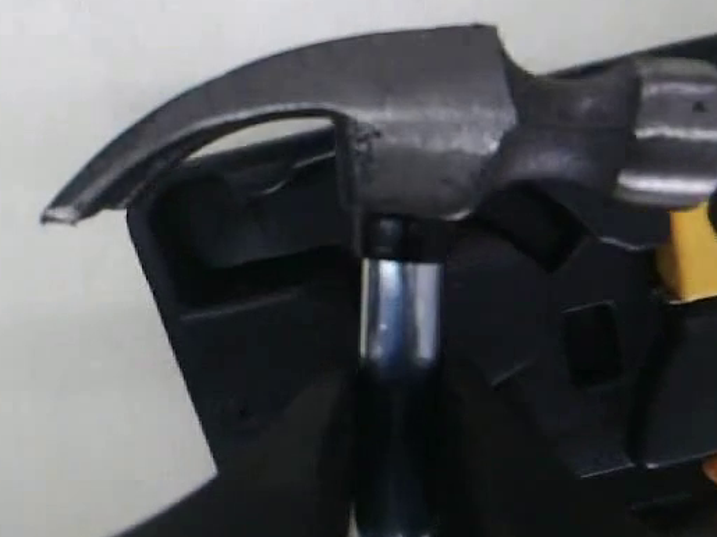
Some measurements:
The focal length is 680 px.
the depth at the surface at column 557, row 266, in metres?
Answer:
Approx. 0.215 m.
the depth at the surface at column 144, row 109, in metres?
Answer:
Approx. 0.211 m.
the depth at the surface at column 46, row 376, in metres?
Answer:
Approx. 0.234 m.
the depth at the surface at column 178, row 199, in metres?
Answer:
Approx. 0.200 m.
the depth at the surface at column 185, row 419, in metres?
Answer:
Approx. 0.242 m.
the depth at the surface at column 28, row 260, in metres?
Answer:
Approx. 0.222 m.
